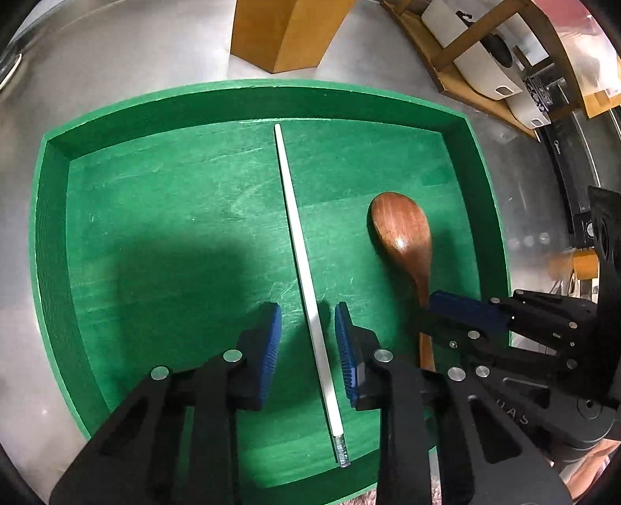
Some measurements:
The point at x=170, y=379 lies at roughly 6.2 centimetres from the camera.
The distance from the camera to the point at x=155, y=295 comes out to 10.9 centimetres.
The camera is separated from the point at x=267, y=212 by 13.3 centimetres.
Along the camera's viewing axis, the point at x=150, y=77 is 12.2 centimetres out.
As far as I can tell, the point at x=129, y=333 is 10.2 centimetres from the camera.
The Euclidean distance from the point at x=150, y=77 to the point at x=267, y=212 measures 15.4 centimetres.
